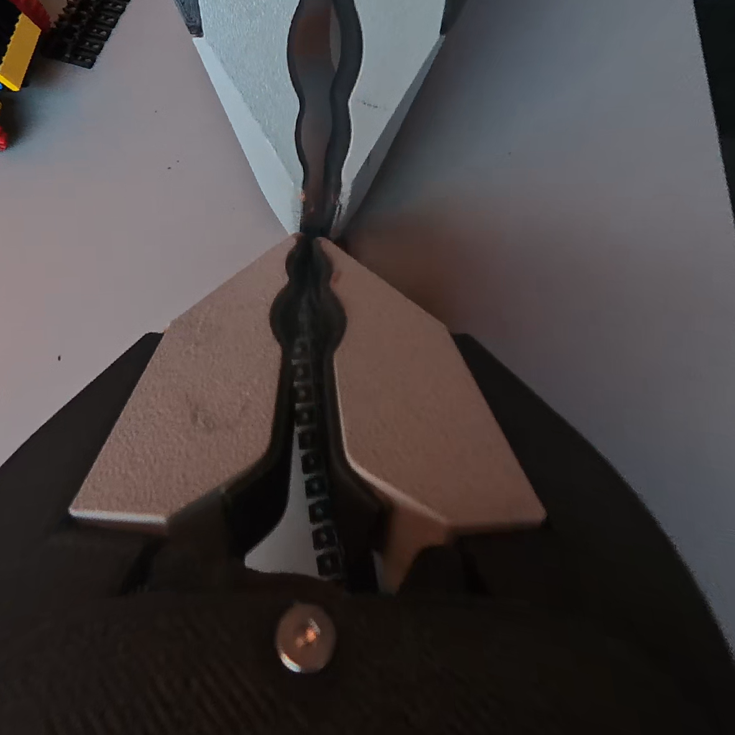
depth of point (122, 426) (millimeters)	75
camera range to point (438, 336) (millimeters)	98
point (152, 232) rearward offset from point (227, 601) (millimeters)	97
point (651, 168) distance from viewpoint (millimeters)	170
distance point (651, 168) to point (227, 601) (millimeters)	183
